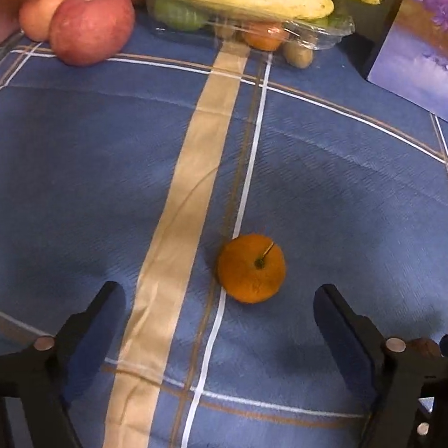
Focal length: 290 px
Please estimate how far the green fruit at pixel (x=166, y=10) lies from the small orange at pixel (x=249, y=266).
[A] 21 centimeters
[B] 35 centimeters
[A] 21 centimeters

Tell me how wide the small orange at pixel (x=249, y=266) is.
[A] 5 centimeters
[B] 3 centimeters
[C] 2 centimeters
[B] 3 centimeters

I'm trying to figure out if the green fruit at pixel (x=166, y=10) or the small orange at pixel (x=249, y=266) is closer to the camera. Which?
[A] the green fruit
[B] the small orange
[B] the small orange

